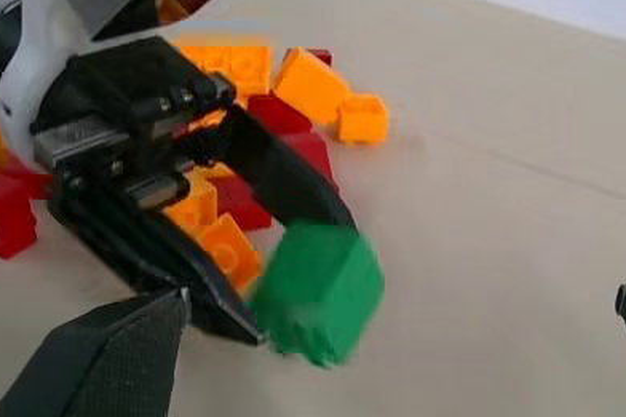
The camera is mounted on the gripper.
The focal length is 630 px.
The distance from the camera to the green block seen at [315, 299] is 21 cm.
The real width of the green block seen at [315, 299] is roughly 4 cm.
